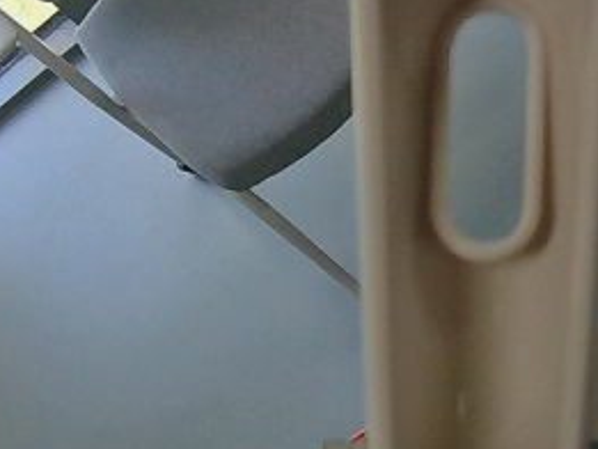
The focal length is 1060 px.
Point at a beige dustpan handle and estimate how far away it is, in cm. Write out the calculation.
Location: (477, 328)
Edge pixels: (367, 341), (587, 341)
Size in pixels = 587 - 367 = 220 px
True size ~ 2.8 cm
Depth = focal length * true size / size in pixels = 1060 * 2.8 / 220 = 13.5 cm
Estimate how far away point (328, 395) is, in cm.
160.5
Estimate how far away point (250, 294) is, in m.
1.749
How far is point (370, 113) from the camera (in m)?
0.126
